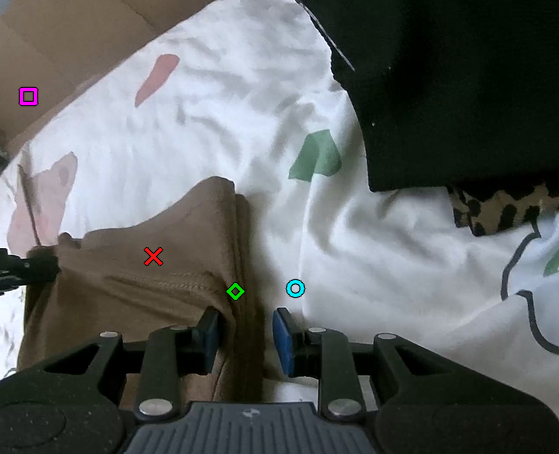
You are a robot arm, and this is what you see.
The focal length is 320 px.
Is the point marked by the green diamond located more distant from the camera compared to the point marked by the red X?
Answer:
No
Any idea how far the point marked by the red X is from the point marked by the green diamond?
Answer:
~62 mm
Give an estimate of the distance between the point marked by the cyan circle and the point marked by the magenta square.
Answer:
~604 mm
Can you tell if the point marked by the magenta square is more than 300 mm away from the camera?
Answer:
Yes
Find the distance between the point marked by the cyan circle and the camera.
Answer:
~162 mm
